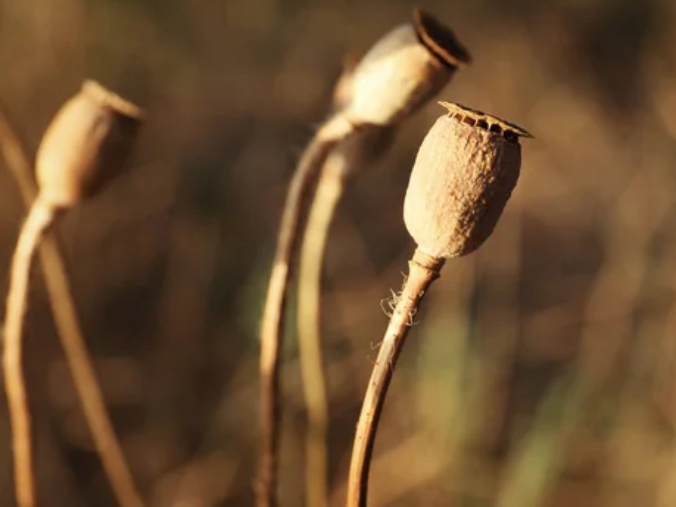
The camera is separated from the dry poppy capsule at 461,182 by 17 centimetres.
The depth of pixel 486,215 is 17 centimetres.
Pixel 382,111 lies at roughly 20 centimetres from the camera.
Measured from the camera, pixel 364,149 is 22 centimetres away.
